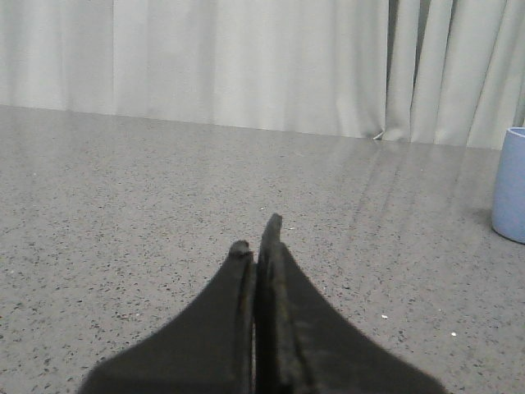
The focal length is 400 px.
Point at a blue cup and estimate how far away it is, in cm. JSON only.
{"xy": [509, 189], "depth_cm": 39.8}
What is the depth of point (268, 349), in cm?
8.0
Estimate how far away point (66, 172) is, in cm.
46.6
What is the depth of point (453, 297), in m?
0.301
